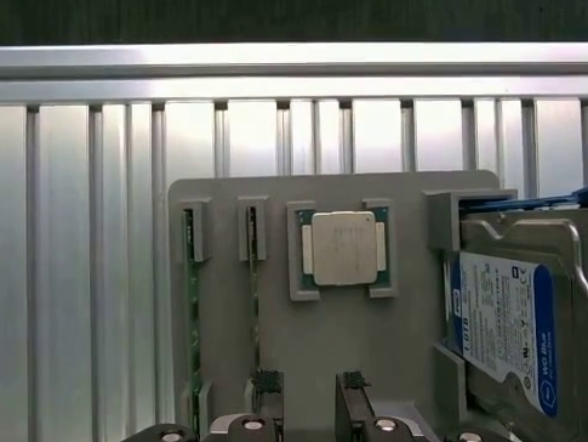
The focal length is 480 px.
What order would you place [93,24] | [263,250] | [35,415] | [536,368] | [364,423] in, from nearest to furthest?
[364,423] → [536,368] → [263,250] → [35,415] → [93,24]

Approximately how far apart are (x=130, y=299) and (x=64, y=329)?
0.045 metres

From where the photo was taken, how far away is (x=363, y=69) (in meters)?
0.310

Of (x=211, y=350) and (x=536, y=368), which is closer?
(x=536, y=368)

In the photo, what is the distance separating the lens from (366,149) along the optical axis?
30.5 cm

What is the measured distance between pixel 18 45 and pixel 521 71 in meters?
1.189

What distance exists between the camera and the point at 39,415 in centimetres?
29.6

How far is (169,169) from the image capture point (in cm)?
30.0

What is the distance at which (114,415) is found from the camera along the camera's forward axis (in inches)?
11.75

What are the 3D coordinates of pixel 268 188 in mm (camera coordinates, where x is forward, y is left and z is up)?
(296, 16, 20)

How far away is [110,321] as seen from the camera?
0.299m

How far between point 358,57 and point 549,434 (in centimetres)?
23.0

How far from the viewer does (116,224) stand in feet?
0.985

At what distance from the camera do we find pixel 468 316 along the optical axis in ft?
0.848

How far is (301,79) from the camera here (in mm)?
305

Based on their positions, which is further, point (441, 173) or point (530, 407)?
point (441, 173)

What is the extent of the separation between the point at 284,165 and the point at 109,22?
1.037 m

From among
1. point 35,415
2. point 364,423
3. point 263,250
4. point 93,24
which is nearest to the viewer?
point 364,423

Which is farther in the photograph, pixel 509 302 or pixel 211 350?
pixel 211 350

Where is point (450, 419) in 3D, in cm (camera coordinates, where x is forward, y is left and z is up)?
(29.8, -9.6, -12.2)

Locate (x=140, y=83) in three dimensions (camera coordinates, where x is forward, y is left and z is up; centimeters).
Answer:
(30.0, 9.8, 8.8)

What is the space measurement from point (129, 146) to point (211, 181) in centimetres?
5.9

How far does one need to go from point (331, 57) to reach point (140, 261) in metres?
0.179
